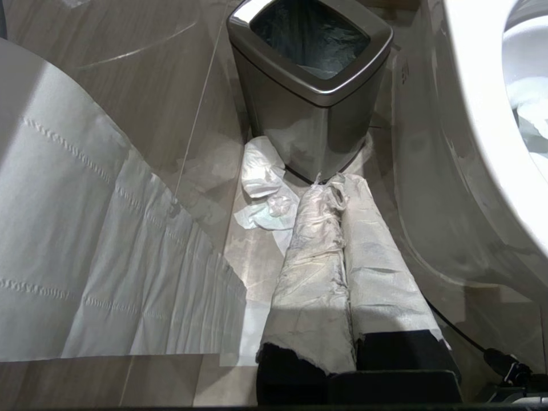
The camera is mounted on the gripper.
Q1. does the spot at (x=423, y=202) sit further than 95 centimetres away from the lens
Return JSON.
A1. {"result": false}

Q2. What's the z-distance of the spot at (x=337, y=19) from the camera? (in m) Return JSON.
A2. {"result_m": 0.566}

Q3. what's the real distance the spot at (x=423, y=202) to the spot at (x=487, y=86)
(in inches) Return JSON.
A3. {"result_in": 11.8}

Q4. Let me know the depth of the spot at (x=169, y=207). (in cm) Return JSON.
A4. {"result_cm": 23.9}

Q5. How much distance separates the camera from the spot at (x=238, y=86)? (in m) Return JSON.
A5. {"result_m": 0.687}

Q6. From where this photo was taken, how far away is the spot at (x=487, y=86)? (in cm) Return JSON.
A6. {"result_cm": 34.0}

